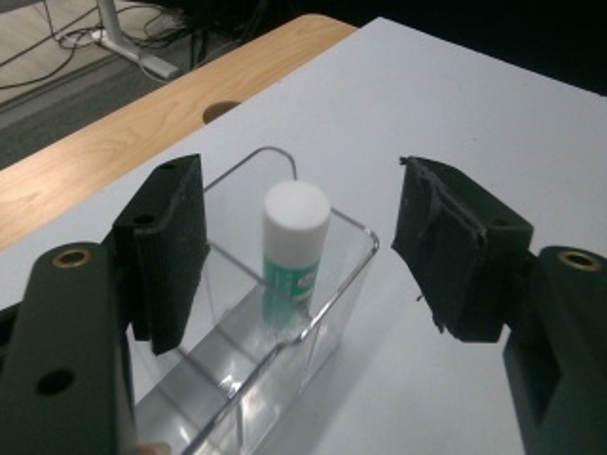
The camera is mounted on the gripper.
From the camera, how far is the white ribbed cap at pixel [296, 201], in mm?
157 mm from the camera.
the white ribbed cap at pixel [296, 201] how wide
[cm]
Roughly 2.3 cm.
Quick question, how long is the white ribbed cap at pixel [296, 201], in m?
I'd say 0.033 m.
